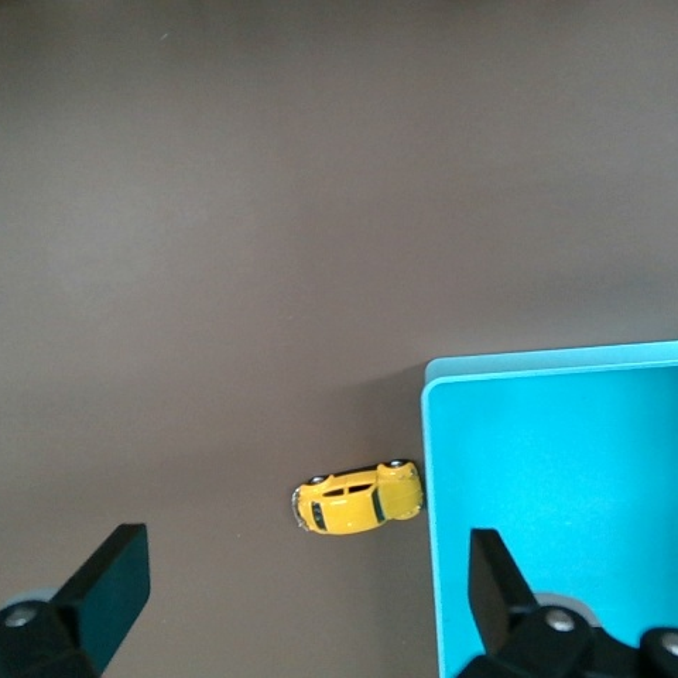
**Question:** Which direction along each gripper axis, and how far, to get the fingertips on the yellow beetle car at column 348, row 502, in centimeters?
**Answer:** Right 1.2 centimeters; down 10.1 centimeters; forward 26.5 centimeters.

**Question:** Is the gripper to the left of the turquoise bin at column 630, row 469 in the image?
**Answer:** Yes.

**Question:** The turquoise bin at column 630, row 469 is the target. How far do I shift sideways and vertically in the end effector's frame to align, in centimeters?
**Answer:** Right 24.4 centimeters; down 7.8 centimeters.

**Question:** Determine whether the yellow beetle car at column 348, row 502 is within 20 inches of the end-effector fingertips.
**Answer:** Yes.

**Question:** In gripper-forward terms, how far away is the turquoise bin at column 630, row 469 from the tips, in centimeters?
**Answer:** Approx. 27.2 centimeters.

